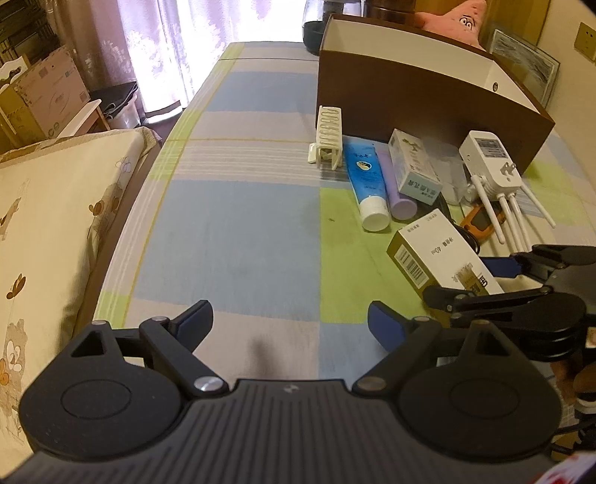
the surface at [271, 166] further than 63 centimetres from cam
no

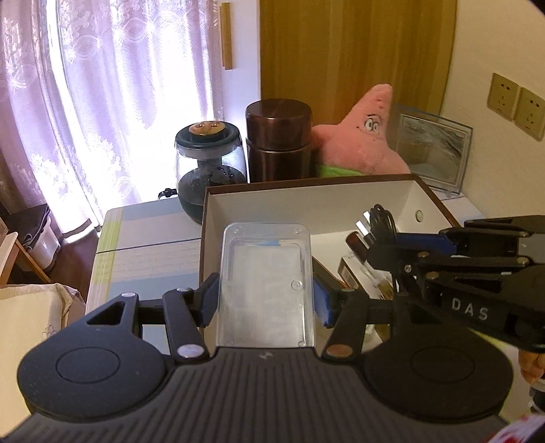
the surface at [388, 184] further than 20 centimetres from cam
yes

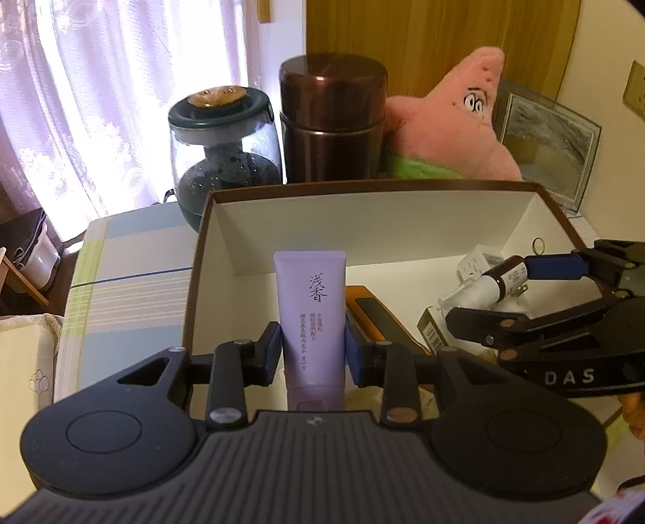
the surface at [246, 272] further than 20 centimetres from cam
yes

